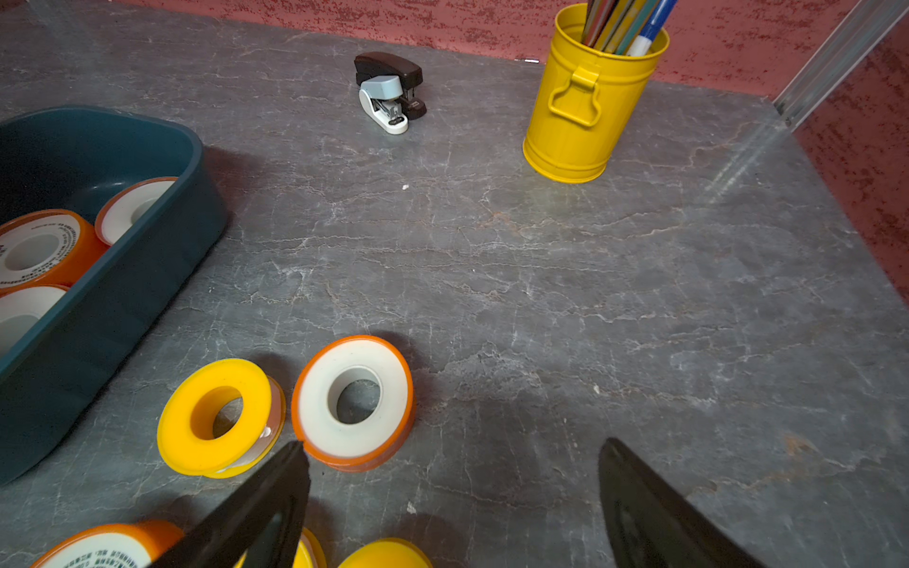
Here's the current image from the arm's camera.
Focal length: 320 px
At what distance from the camera does the loose rolls at pixel (352,399) appear in cm?
=> 21 cm.
Is the loose rolls at pixel (352,399) on the left or right of the gripper as seen in the photo?
=> Left.
